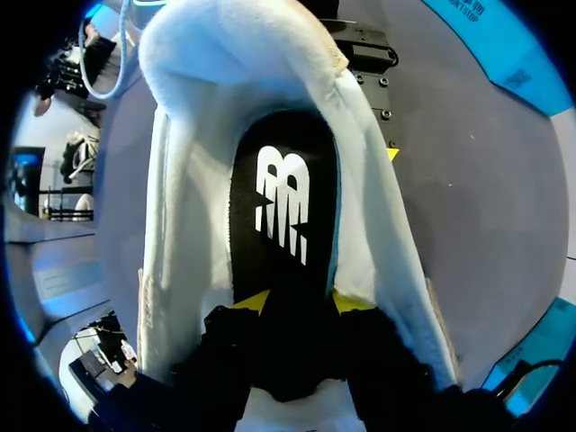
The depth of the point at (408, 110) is 11 centimeters.
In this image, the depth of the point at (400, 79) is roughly 11 centimeters.
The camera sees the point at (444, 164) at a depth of 11 centimeters.
